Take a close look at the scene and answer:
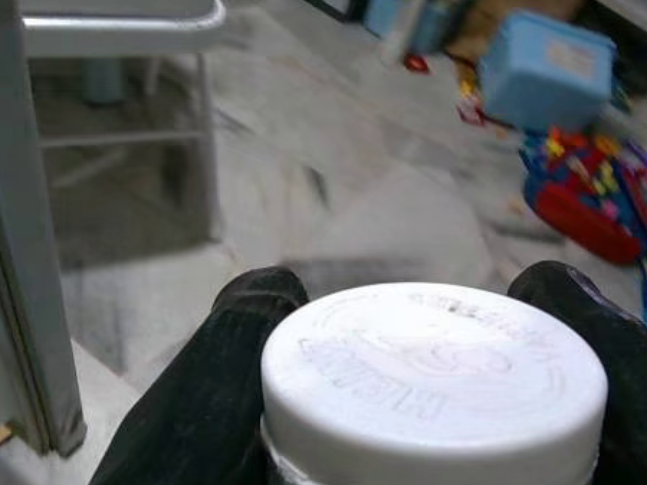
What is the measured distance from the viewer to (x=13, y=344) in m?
0.40

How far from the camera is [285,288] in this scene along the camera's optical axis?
86 mm

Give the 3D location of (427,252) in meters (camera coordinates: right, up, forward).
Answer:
(0.208, -0.020, 1.135)

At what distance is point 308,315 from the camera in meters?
0.07

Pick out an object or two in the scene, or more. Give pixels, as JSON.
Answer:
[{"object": "white-capped container", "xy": [433, 419]}]

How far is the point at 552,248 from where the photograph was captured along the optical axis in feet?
4.09

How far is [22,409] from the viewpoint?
18.43 inches

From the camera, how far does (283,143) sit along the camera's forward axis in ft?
4.03

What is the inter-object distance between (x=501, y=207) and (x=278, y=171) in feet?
1.68

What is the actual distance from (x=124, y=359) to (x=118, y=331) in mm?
45

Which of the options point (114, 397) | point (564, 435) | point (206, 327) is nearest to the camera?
point (564, 435)

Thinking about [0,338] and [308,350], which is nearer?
[308,350]

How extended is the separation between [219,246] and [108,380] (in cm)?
28.9

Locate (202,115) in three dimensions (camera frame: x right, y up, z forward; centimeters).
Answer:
(-18.9, 19.9, 92.3)

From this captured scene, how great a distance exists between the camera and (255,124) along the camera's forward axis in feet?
4.07

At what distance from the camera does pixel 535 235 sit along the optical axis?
4.129 ft

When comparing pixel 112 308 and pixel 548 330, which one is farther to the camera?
pixel 112 308
